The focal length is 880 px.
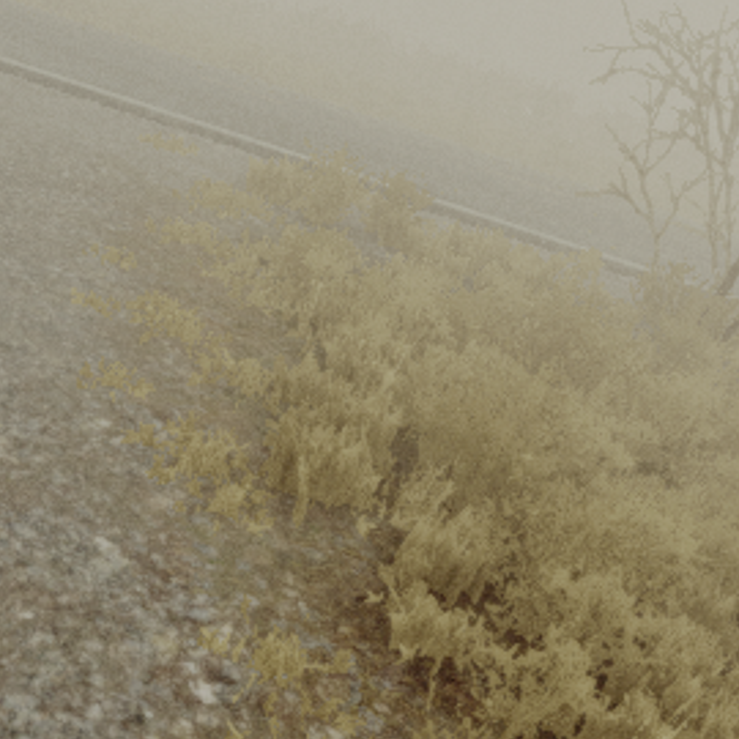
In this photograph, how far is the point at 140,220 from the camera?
7.86 m

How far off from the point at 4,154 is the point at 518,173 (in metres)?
10.4

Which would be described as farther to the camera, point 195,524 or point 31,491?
point 195,524

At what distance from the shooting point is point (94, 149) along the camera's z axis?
8.97 m

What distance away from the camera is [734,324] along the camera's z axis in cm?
905

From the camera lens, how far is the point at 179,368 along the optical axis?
541cm

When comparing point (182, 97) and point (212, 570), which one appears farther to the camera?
point (182, 97)

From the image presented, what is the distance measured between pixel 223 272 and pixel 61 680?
4.73 meters

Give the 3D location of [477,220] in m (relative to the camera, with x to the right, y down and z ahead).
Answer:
(1.31, -1.95, 11.79)

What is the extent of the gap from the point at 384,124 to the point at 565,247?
6.53 meters

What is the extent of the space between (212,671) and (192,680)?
3.7 inches

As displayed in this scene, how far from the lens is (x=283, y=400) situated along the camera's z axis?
18.1 ft

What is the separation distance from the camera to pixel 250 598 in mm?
3675

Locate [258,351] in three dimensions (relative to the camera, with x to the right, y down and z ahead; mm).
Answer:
(-812, -125, 6101)

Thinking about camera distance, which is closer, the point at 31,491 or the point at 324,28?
the point at 31,491

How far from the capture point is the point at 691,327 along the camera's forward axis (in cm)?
827

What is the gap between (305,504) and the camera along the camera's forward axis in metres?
4.20

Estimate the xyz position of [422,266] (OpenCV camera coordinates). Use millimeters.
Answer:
(441, -973, 8484)

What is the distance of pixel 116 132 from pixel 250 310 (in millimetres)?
4489

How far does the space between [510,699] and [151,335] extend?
3.27m

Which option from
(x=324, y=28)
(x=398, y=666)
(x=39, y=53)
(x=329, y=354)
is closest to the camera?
(x=398, y=666)

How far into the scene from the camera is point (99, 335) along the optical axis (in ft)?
17.8

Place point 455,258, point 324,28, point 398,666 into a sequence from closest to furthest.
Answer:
1. point 398,666
2. point 455,258
3. point 324,28
